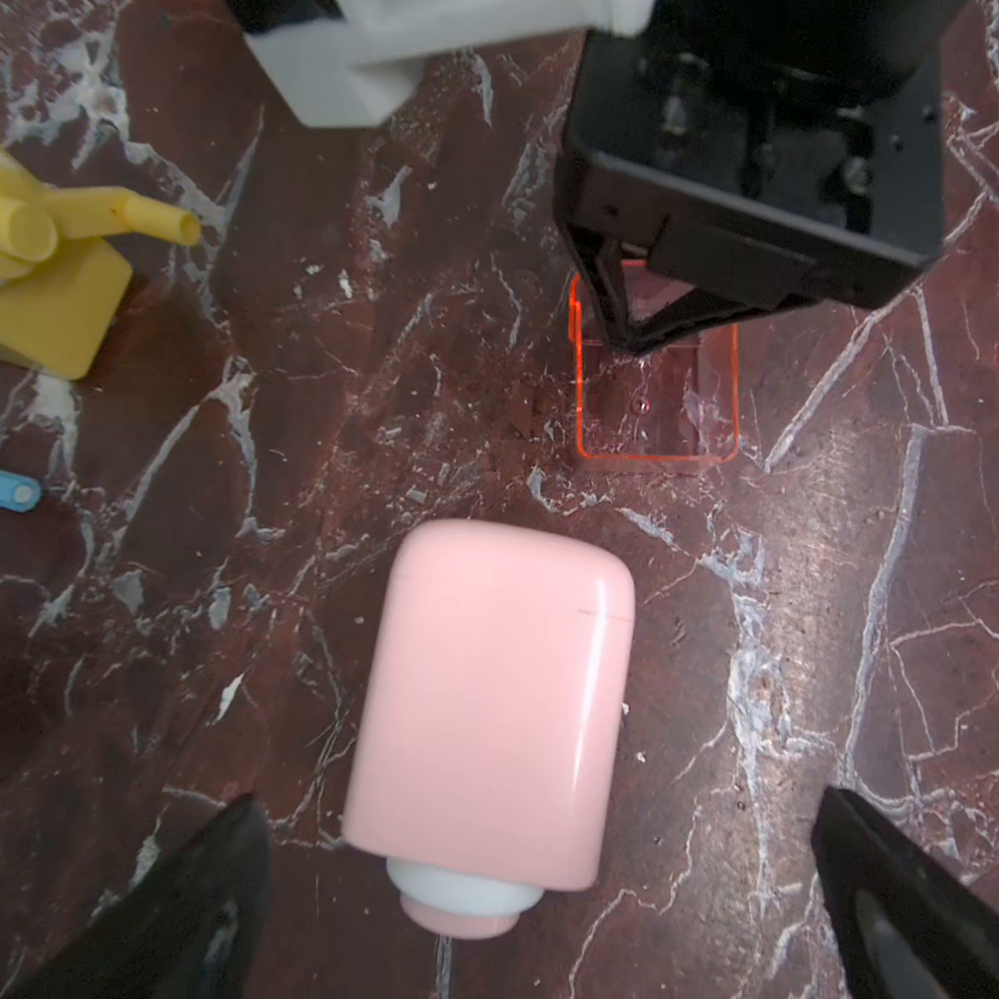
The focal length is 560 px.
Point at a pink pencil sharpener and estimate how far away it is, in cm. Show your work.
Position in the image: (492, 713)
Opposite edges: (363, 713), (614, 752)
Size in pixels = sqrt((614 - 363)^2 + (752 - 713)^2) = 254 px
True size: about 5.2 cm
Distance from the camera = focal length * true size / size in pixels = 560 * 5.2 / 254 = 11.5 cm
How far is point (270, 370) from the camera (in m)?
0.207
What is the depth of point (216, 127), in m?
0.227
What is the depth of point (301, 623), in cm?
19.0
